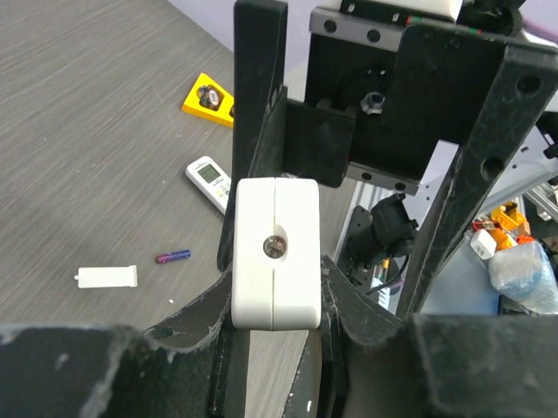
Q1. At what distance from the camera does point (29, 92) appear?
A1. 50.7 centimeters

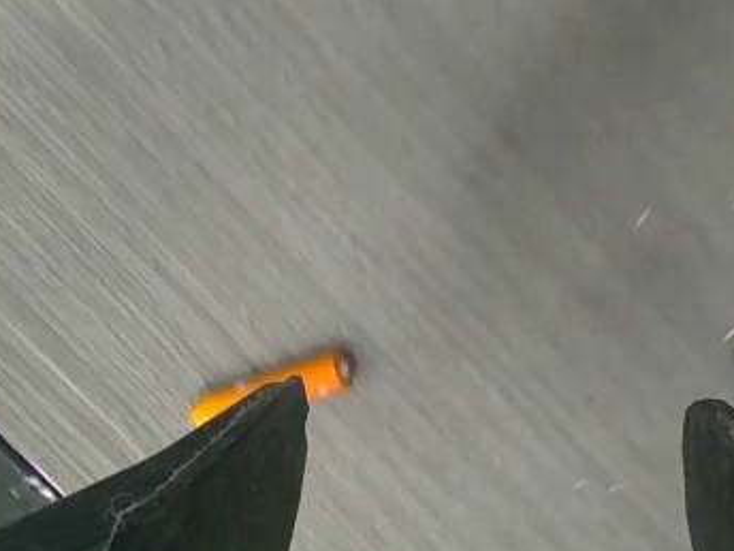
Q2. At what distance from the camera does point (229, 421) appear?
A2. 12.7 centimeters

